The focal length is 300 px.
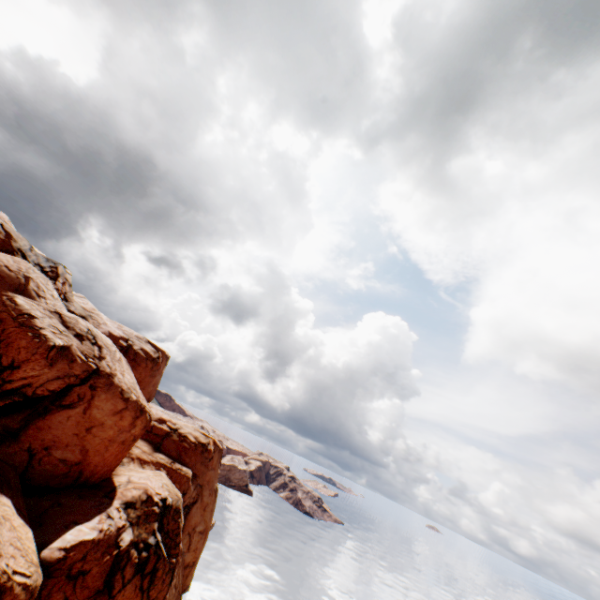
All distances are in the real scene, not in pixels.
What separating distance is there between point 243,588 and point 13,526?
5016cm

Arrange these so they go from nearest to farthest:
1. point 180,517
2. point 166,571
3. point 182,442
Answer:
point 166,571 < point 180,517 < point 182,442

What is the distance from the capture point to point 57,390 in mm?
24547

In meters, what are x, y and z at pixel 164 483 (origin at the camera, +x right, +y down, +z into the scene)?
(-14.15, 19.15, 31.34)

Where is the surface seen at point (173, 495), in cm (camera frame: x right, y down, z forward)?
(-1279, 1982, 3042)

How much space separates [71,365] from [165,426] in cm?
2448

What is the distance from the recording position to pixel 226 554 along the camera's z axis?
60.1m

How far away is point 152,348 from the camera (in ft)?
131

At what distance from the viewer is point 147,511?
26391 mm

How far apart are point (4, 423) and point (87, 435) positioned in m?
5.84

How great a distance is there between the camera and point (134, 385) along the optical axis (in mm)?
31781

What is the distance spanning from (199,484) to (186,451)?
5441 millimetres

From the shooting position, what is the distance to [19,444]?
2353 cm

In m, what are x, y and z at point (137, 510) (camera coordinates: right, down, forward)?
(-14.07, 18.21, 25.95)

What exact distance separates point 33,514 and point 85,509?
323 centimetres

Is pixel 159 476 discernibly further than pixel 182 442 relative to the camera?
No

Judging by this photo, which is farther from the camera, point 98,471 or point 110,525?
point 98,471

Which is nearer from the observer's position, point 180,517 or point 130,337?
point 180,517

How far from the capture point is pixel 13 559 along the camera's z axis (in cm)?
1602

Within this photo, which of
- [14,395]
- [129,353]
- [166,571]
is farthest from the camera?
[129,353]

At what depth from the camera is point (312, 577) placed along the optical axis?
6738 centimetres

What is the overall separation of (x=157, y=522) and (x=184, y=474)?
1648cm

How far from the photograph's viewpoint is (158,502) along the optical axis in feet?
90.8
